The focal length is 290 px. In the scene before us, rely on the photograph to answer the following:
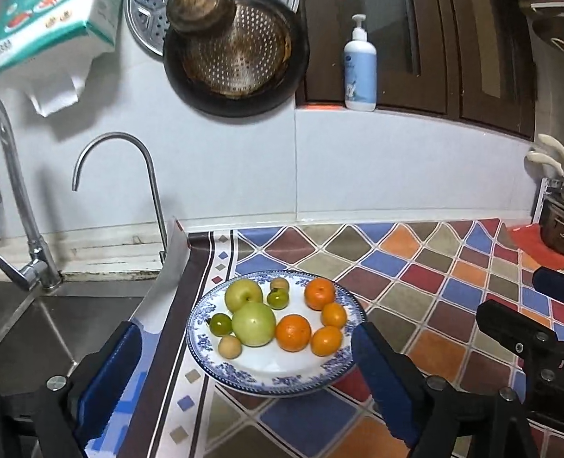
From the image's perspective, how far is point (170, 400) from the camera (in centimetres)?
22.7

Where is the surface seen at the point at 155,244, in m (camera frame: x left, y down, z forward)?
(0.237, 0.027, 0.499)

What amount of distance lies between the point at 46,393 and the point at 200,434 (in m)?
0.202

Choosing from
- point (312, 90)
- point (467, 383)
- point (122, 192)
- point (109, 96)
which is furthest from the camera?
point (312, 90)

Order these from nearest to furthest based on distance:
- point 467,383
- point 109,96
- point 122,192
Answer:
1. point 467,383
2. point 109,96
3. point 122,192

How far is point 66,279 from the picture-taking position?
1.441 ft

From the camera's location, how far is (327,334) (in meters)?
0.285

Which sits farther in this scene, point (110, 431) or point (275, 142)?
point (275, 142)

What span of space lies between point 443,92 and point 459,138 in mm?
118

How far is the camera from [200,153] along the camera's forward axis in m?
0.457

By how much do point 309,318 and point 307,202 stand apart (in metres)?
0.235

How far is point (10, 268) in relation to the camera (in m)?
0.315

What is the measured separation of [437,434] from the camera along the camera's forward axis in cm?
5.0

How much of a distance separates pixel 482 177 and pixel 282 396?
0.624 m

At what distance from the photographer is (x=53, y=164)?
41.5cm

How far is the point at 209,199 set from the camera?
0.493 meters

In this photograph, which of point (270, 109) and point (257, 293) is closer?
point (257, 293)

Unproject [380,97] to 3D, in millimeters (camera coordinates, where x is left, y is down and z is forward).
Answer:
(-208, -268, 514)

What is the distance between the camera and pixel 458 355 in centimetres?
27.3

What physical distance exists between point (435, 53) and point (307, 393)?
0.682 metres

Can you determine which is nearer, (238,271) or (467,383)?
(467,383)

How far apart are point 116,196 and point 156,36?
0.992 ft

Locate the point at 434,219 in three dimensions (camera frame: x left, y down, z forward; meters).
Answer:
(-0.324, -0.024, 0.543)
